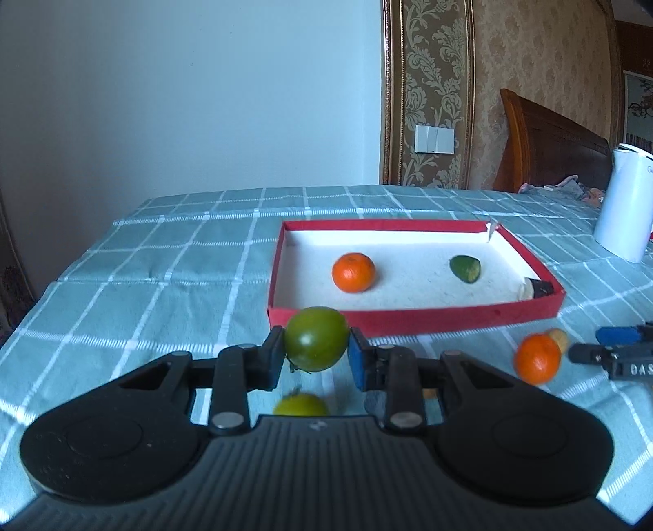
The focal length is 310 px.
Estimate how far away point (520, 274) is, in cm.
34.1
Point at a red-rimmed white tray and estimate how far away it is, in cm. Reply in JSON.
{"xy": [416, 293], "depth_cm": 31.5}
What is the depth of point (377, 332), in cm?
25.5
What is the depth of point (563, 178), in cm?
118.8
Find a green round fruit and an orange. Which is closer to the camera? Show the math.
Green round fruit: pixel (316, 336), depth ≈ 13.2 cm
Orange: pixel (354, 271), depth ≈ 29.9 cm
Compare the depths: 13.2 < 29.9
Answer: green round fruit
